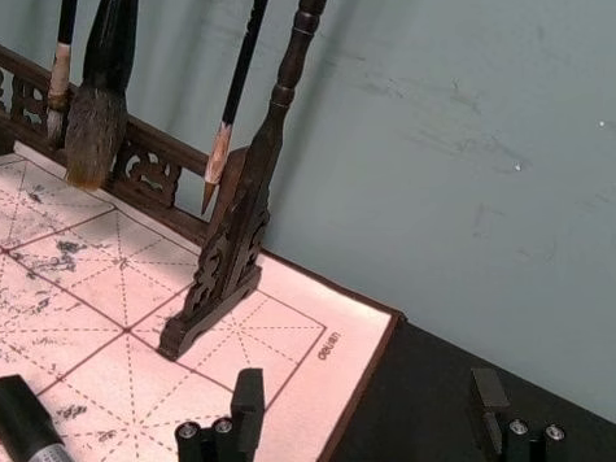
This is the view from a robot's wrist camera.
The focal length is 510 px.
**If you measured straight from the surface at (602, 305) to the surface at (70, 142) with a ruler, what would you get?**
~386 millimetres

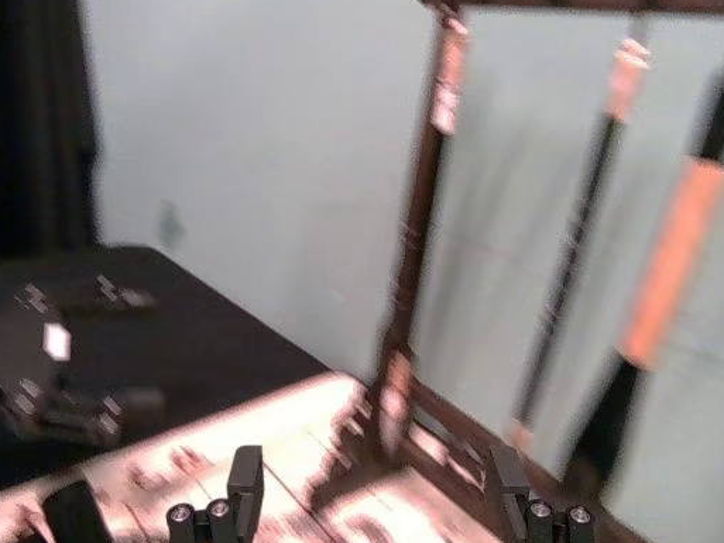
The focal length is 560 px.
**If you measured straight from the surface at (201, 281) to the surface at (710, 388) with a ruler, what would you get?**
~627 millimetres

